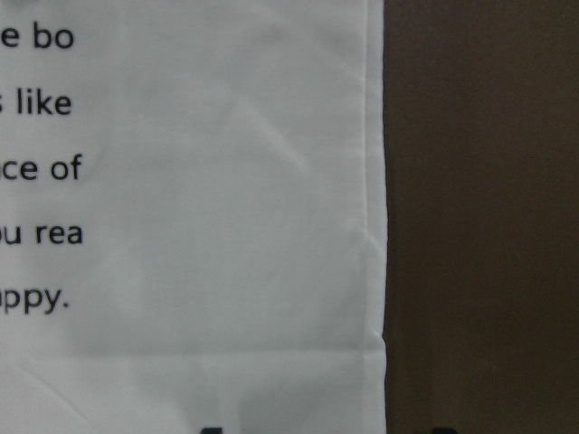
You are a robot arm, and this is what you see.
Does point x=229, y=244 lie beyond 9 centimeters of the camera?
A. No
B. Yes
B
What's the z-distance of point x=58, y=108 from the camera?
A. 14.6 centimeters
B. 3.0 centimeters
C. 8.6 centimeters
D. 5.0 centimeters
A
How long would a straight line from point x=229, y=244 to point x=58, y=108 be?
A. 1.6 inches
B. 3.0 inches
B
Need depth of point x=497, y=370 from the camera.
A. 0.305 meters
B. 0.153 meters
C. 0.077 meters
B
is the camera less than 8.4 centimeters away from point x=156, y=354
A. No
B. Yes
A
